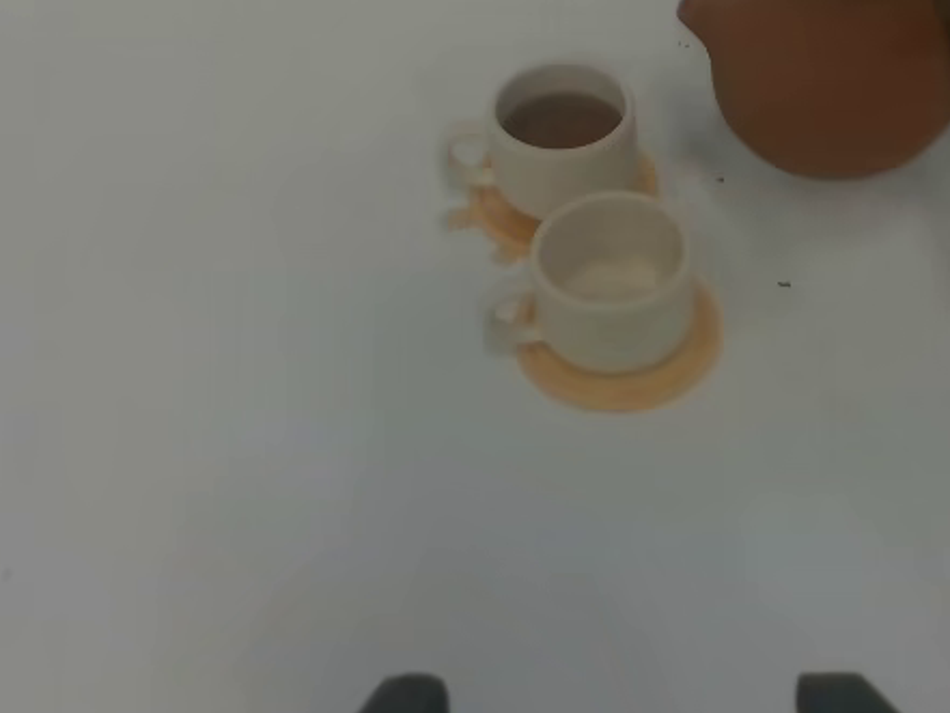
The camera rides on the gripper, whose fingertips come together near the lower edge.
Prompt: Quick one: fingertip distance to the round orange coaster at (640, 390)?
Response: Roughly 24.3 cm.

